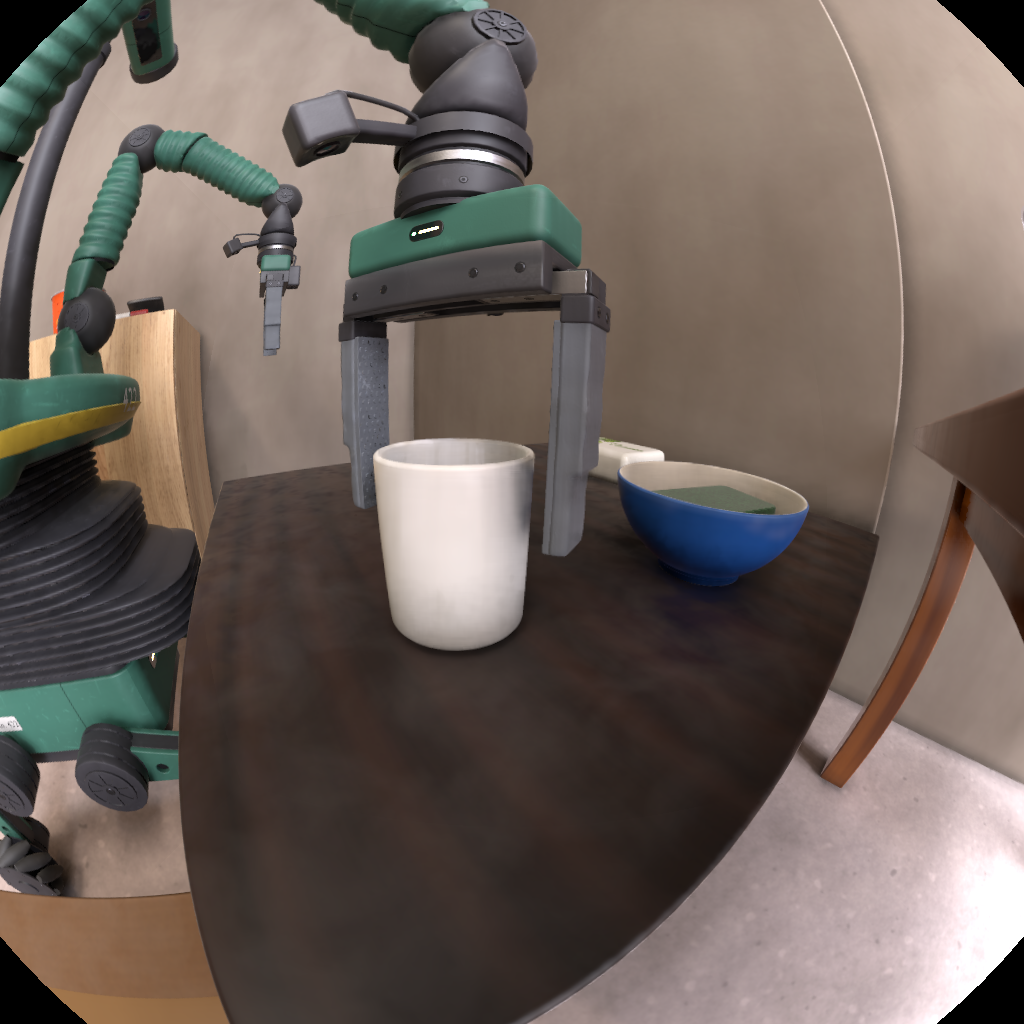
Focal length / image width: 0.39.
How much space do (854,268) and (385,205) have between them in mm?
1523

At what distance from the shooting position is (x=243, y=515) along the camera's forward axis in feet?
1.199

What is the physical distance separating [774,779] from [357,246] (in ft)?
0.996

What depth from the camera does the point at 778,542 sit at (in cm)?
21.4

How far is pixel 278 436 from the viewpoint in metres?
1.238

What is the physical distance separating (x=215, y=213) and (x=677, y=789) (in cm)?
170.4

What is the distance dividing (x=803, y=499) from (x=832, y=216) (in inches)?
18.13

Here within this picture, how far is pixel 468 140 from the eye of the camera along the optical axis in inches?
4.67

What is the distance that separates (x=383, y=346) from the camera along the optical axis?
0.208 m

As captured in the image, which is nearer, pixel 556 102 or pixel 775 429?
pixel 775 429

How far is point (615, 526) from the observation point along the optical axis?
375 mm

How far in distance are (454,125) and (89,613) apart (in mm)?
479

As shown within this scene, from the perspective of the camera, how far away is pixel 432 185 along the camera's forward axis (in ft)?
0.415

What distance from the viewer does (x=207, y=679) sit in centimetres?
14.6

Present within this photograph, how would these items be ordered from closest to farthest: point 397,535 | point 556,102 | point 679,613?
point 397,535
point 679,613
point 556,102

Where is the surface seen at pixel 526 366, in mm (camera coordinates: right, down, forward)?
(35, -349, 918)

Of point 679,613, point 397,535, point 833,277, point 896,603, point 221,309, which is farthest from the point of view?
point 221,309

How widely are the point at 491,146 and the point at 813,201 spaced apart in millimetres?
554

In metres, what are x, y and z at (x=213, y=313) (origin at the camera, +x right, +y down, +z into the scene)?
(-0.998, -0.664, 0.962)

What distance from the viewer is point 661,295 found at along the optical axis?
58.8 cm

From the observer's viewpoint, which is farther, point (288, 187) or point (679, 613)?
point (288, 187)

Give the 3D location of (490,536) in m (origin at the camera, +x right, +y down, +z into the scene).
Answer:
(-0.009, 0.011, 0.175)

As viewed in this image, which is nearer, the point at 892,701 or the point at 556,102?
the point at 892,701
